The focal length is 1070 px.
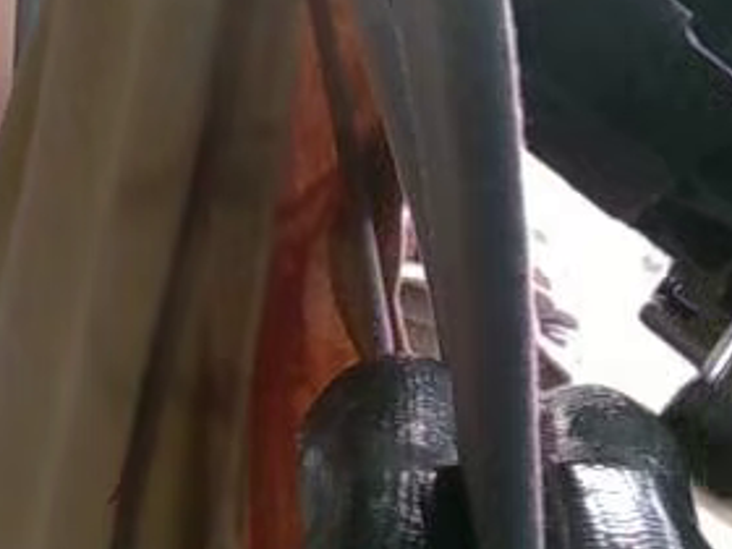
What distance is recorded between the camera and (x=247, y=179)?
5.04 inches

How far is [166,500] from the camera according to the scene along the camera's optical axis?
0.138 metres

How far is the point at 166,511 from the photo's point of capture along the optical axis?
0.454 ft

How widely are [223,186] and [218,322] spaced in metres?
0.017

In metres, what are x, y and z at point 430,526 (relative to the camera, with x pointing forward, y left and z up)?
(0.067, -0.004, -0.016)

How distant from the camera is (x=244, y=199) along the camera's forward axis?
129 mm

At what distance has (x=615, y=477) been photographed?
0.072 m

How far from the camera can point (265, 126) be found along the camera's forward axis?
12.6 cm

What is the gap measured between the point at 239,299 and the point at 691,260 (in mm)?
60

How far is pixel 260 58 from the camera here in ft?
0.404

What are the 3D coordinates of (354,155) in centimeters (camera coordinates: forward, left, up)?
(12.7, 0.1, 1.4)

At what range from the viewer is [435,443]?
0.075 m

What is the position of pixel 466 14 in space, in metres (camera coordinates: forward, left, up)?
(0.064, -0.006, 0.016)

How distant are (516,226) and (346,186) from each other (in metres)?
0.064

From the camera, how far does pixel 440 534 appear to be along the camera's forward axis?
0.066 metres
